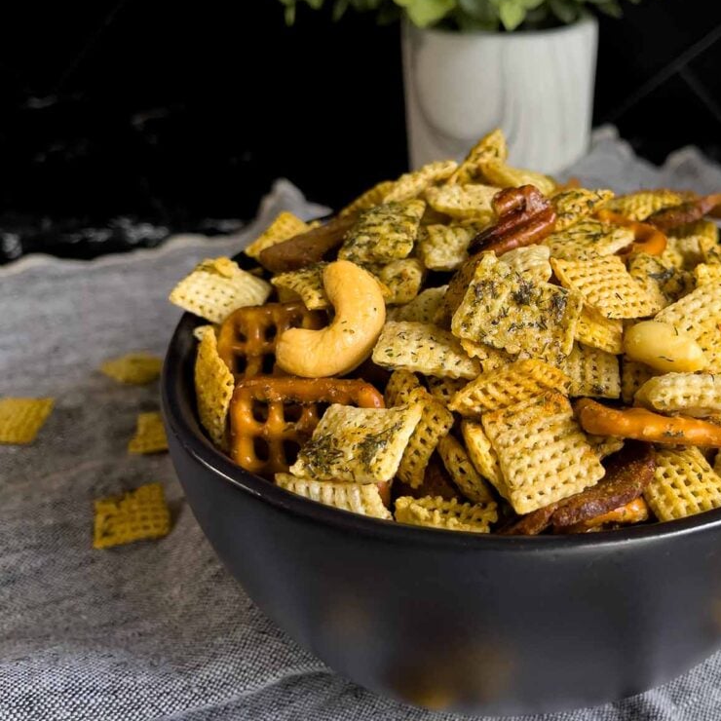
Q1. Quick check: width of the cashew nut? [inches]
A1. Approx. 0.7 inches

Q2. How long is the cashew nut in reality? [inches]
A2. Approx. 1.0 inches

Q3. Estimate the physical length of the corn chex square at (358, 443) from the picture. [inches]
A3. Approx. 1.1 inches

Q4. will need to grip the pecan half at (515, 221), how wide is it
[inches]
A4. Approx. 0.5 inches

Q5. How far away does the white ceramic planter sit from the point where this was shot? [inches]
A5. Approx. 22.4 inches

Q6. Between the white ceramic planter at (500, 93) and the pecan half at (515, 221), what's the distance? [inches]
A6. Approx. 9.5 inches

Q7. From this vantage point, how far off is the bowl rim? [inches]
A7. Approx. 11.4 inches

